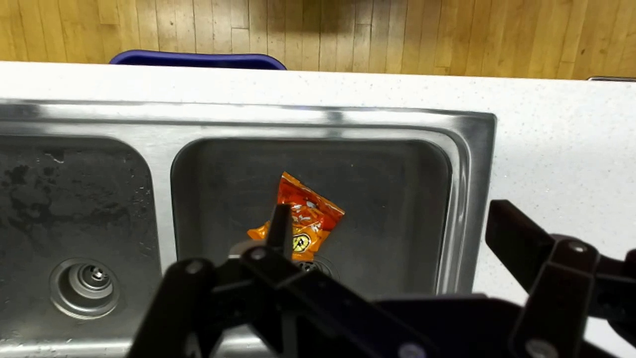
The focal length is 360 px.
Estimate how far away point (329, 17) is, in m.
1.222
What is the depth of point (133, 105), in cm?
41.5
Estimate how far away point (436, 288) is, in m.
0.525
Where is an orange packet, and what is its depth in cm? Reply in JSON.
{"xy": [316, 214], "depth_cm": 59.9}
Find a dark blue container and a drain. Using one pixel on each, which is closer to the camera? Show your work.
Dark blue container: pixel (144, 57), depth ~ 71.0 cm
Drain: pixel (85, 287), depth ~ 62.9 cm
Comparison: 62.9 < 71.0
Answer: drain
